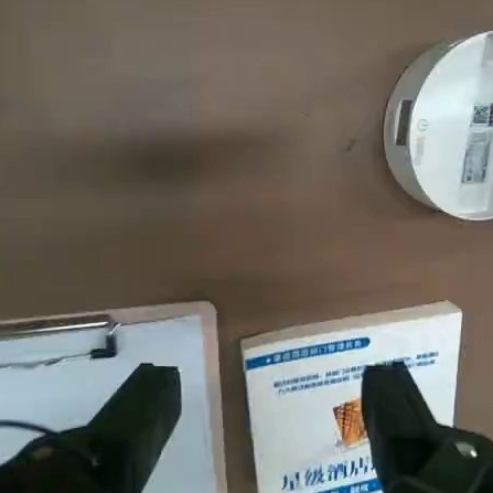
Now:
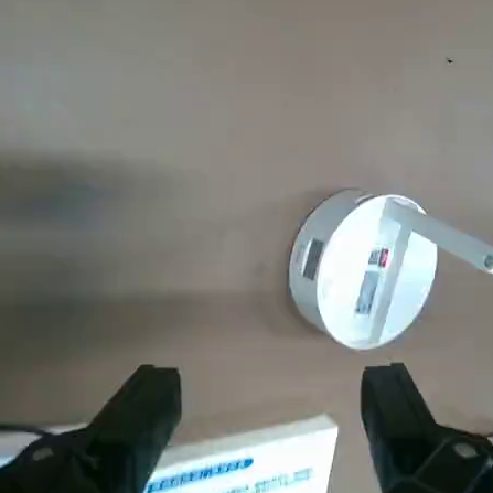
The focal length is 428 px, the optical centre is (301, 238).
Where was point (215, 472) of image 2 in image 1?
[332, 349]
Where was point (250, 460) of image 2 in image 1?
[367, 339]
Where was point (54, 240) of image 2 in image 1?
[149, 135]
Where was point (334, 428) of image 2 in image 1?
[458, 314]
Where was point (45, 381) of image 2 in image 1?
[168, 262]
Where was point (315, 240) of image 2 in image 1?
[405, 102]
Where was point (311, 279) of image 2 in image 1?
[404, 146]
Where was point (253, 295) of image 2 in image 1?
[347, 173]
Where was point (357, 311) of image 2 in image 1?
[468, 180]
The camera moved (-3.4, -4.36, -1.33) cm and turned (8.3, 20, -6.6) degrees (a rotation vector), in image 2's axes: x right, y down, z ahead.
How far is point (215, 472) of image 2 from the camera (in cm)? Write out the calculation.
Same point in image 1: (332, 349)
Lens distortion: small
Corrected for the turn = (332, 349) rotated by (-8.3, -20, 6.6) degrees = (159, 419)
Disparity in x = 159 - 215 = -56 px
Pixels from centre = 159 - 301 = -142 px
Depth = (focal length × move right - pixels from centre × move ahead) / disparity = (428 × (-3.4) - (-142) × (-1.33)) / (-56) = (-1455.2 - 188.86) / (-56) = -1644.06 / (-56) = 29.4 cm
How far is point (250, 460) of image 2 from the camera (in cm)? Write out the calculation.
Same point in image 1: (367, 339)
Lens distortion: small
Corrected for the turn = (367, 339) rotated by (-8.3, -20, 6.6) degrees = (199, 408)
Disparity in y = 408 - 460 = -52 px
Pixels from centre = 408 - 238 = 170 px
Depth = (focal length × move down - pixels from centre × move ahead) / disparity = (428 × (-4.36) - 170 × (-1.33)) / (-52) = (-1866.08 - (-226.1)) / (-52) = -1639.98 / (-52) = 31.5 cm
